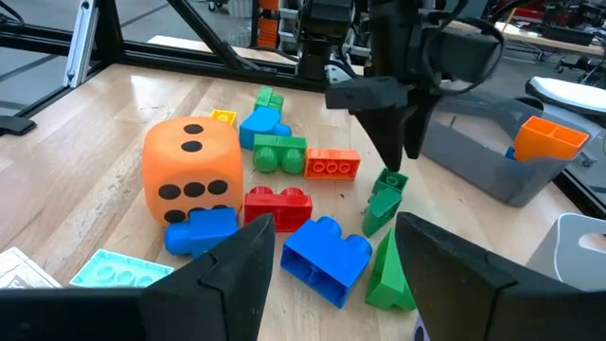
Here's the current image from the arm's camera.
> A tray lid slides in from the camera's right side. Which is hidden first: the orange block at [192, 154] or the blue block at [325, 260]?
The blue block
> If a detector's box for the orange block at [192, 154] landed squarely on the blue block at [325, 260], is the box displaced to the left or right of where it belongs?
Right
